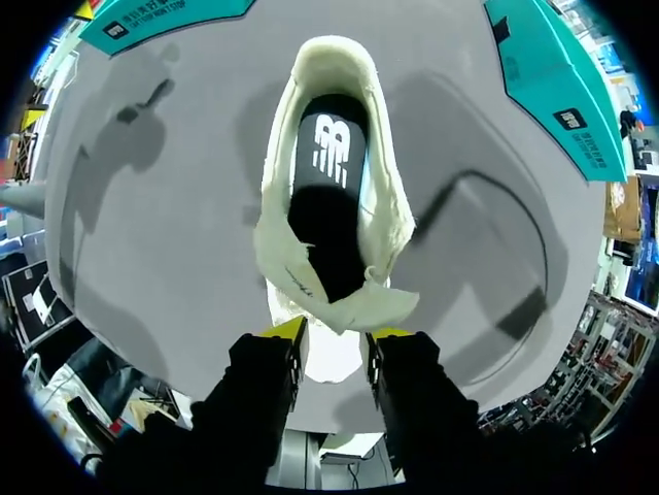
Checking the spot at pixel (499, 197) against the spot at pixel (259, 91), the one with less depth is the spot at pixel (259, 91).
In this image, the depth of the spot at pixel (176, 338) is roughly 22.7 cm.
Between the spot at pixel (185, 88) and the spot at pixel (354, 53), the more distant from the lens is the spot at pixel (185, 88).
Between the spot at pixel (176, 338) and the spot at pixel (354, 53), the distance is 37.0 cm.
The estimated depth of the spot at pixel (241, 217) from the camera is 21.0 cm.
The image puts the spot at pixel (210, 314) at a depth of 22.3 cm.
